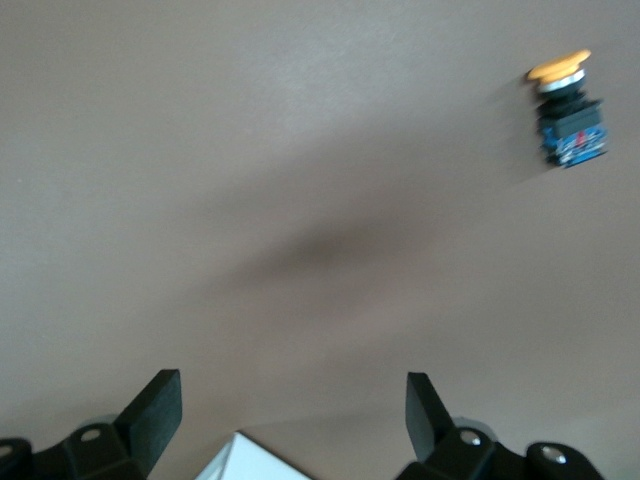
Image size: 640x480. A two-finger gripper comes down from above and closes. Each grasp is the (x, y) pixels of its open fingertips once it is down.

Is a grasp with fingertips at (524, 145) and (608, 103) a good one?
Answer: Yes

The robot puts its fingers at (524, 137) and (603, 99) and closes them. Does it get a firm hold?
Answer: Yes

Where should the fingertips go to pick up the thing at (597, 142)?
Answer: [[525, 126], [599, 96]]

